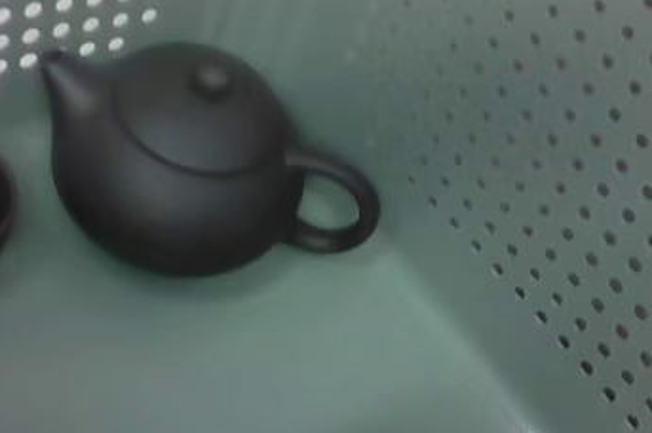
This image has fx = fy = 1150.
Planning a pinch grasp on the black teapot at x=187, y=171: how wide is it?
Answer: The black teapot at x=187, y=171 is roughly 3.2 in across.
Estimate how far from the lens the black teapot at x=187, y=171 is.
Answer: The depth of the black teapot at x=187, y=171 is 12.8 in.
